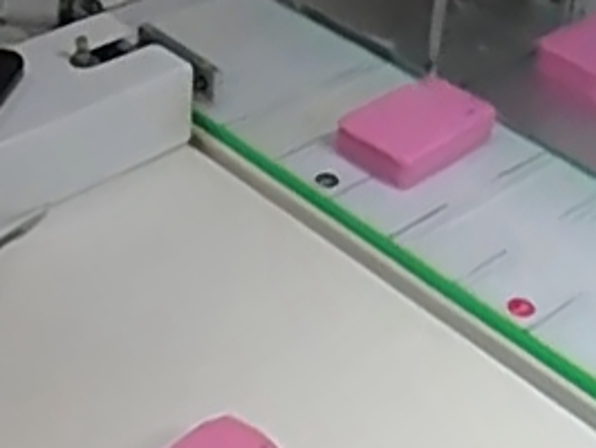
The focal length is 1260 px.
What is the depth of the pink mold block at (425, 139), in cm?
62.0
